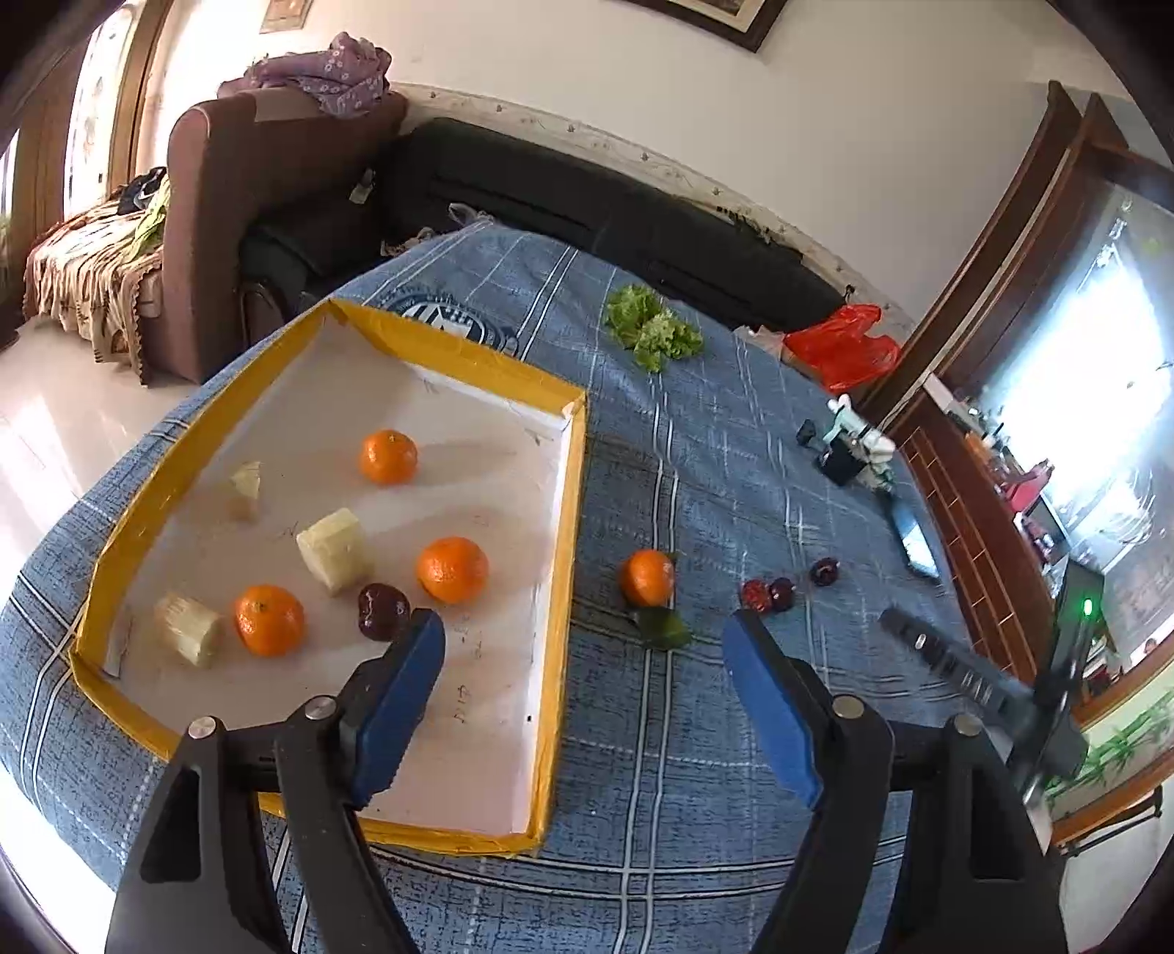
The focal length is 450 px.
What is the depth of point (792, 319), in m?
1.452
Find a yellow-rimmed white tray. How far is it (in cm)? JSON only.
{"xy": [499, 432], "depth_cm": 33.6}
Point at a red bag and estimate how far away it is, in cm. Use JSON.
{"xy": [845, 359], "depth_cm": 115.0}
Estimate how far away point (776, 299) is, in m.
1.422
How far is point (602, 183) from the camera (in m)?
1.262
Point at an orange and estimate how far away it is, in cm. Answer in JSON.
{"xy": [450, 568], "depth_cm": 21.6}
